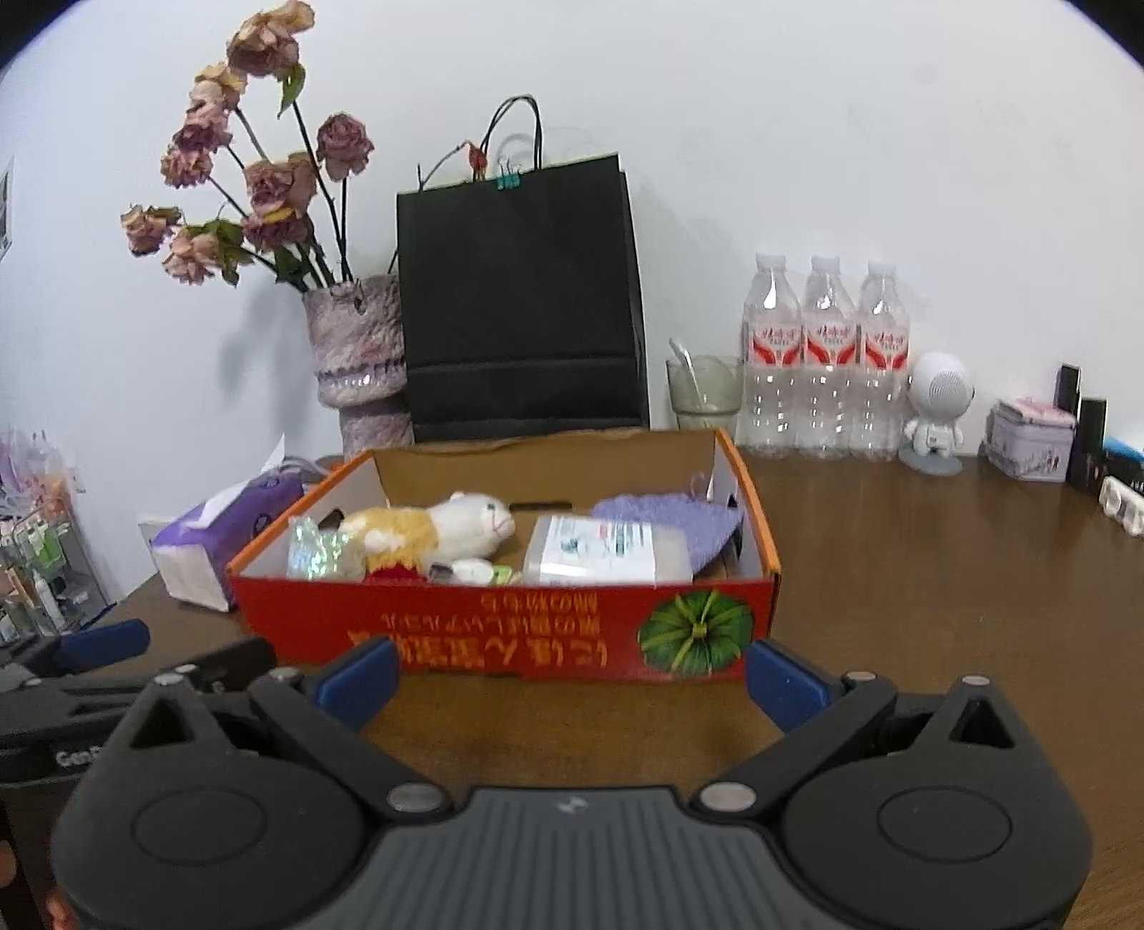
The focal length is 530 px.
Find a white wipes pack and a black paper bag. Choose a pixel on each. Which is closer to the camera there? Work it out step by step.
White wipes pack: at (608, 548), depth ≈ 26.8 cm
Black paper bag: at (519, 301), depth ≈ 49.8 cm
Depths: 26.8 < 49.8
Answer: white wipes pack
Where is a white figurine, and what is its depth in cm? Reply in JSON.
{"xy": [934, 412], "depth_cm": 47.9}
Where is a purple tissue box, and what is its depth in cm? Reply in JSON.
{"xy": [222, 530], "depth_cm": 35.9}
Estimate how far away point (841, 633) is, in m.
0.29
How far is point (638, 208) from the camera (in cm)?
52.3
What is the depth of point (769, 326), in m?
0.50
